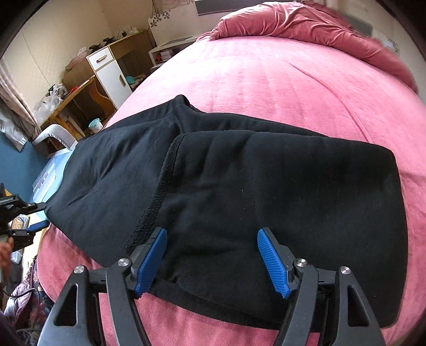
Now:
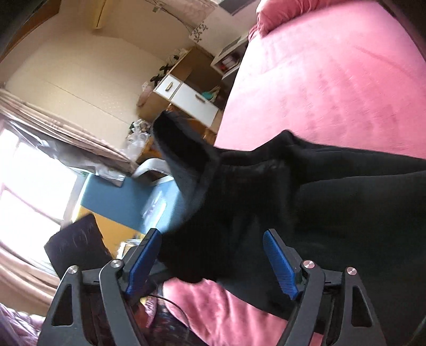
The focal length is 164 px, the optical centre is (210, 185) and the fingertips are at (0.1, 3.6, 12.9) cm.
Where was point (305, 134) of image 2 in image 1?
[202, 108]
